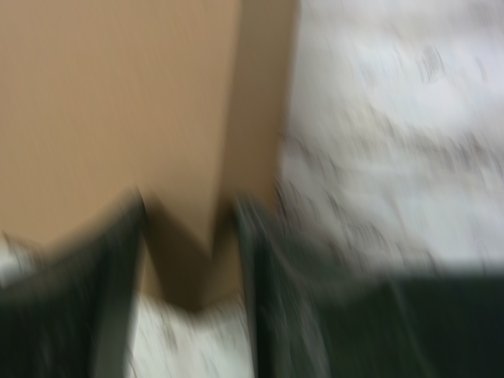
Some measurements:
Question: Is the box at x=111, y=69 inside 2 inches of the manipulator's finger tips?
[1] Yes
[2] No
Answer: 2

